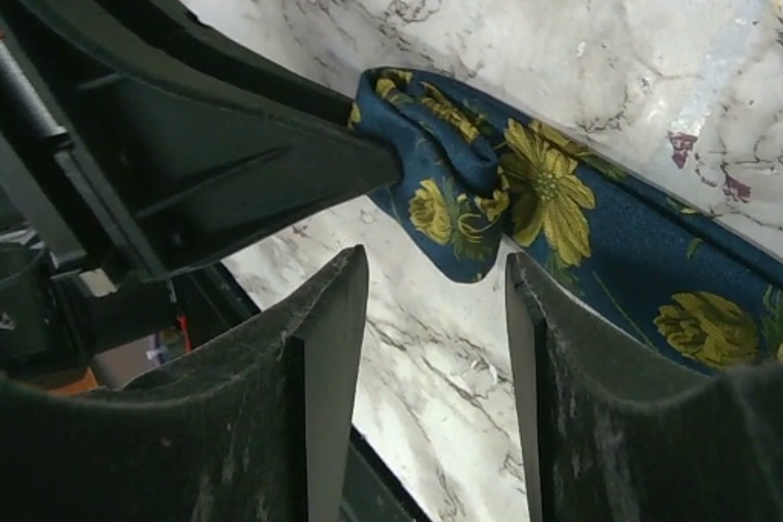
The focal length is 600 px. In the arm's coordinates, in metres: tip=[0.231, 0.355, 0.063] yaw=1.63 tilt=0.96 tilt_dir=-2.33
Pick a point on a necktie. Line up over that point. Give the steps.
Necktie: at (687, 287)
Spot straight below the gripper: (534, 227)
Error right in the image ≈ 0.048 m
Error up in the image ≈ -0.006 m
Image right, in the arm's axes = (cos(yaw), sin(yaw)) = (cos(1.63), sin(1.63)) = (-0.059, 0.998)
Image up, in the arm's axes = (-sin(yaw), cos(yaw)) = (-0.998, -0.059)
Move = error right * image right + error up * image up = 0.048 * (-0.059, 0.998) + (-0.006) * (-0.998, -0.059) = (0.003, 0.048) m
New position = tip + move = (0.231, 0.355) + (0.003, 0.048) = (0.234, 0.403) m
Length of the move = sqrt(0.003^2 + 0.048^2) = 0.048 m
Lined up to begin with (within 0.02 m)? 0.048 >= 0.02, so no
